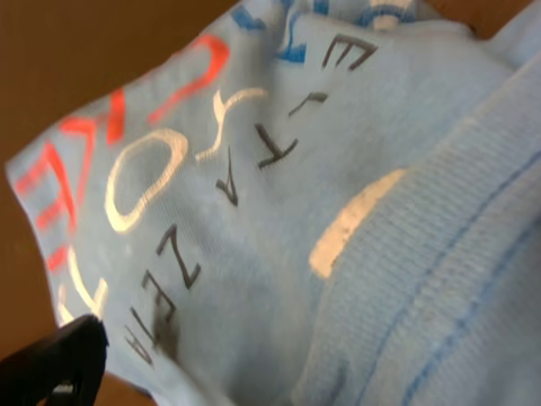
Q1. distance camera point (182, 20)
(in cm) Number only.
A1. 29.1

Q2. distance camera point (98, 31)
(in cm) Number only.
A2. 26.4

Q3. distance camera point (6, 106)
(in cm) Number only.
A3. 27.3

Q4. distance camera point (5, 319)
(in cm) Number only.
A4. 52.1

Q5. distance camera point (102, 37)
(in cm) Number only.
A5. 26.9

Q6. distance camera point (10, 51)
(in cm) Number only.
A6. 24.5

